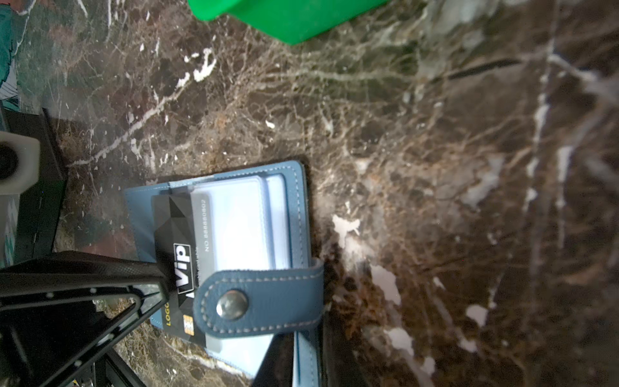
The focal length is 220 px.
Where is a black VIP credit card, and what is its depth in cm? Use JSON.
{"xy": [175, 241], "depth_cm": 13.3}
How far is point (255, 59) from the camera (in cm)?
10.7
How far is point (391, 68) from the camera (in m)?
0.076
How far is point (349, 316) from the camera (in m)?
0.091
